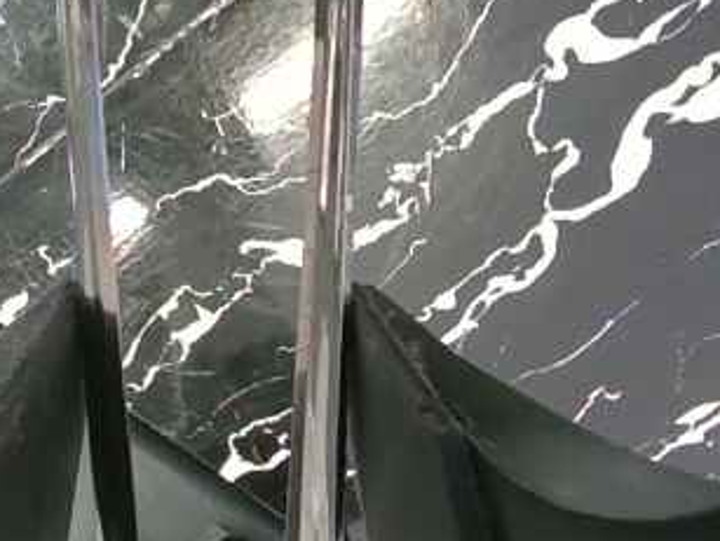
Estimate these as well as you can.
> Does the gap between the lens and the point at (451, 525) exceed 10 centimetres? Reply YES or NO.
NO
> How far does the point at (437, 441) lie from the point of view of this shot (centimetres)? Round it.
9 centimetres
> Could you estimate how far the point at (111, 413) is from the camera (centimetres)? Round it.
14 centimetres
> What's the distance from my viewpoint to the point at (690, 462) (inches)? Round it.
15 inches
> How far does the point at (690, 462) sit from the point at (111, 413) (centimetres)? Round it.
30 centimetres
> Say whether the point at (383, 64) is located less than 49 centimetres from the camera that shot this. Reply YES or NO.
YES
